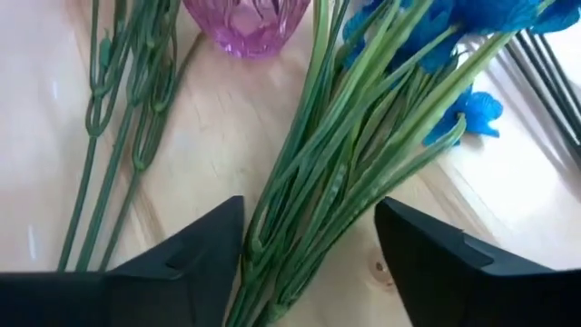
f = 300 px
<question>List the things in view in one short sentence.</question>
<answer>There are green artificial stems, blue flowers, a pink glass-like vessel, dark thin stems and two black gripper fingers on a light wooden surface.</answer>
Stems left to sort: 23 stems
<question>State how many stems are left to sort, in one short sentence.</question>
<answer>There are 23 stems left to sort.</answer>
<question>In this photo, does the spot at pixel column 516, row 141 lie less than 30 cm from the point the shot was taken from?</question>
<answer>Yes.</answer>
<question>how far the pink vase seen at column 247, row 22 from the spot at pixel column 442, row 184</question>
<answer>Approximately 10.8 cm.</answer>
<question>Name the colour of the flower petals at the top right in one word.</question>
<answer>Blue</answer>
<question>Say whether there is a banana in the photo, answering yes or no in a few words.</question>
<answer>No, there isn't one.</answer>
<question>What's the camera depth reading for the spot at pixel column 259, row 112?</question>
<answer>Approximately 13.6 cm.</answer>
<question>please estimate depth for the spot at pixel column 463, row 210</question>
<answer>Approximately 11.9 cm.</answer>
